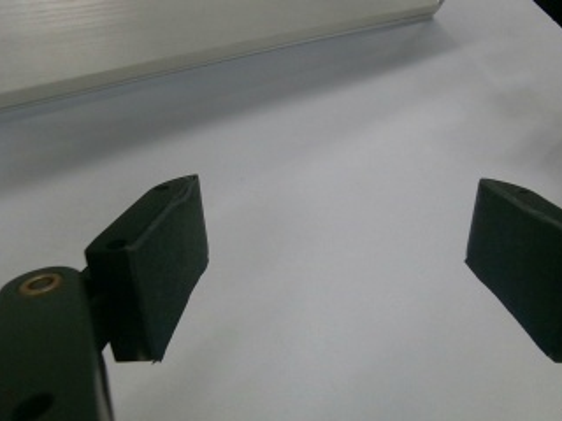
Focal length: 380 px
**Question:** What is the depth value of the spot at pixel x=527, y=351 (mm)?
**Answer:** It's 213 mm away.

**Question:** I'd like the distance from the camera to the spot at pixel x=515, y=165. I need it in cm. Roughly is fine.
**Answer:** About 30 cm.

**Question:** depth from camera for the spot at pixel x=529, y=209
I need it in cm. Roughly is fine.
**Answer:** I'd say 8 cm.

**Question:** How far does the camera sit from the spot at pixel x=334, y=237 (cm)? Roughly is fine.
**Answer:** Roughly 21 cm.

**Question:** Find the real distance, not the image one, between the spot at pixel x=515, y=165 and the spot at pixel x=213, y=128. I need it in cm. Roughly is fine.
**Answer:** My estimate is 24 cm.

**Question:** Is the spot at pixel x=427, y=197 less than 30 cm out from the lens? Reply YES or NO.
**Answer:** YES

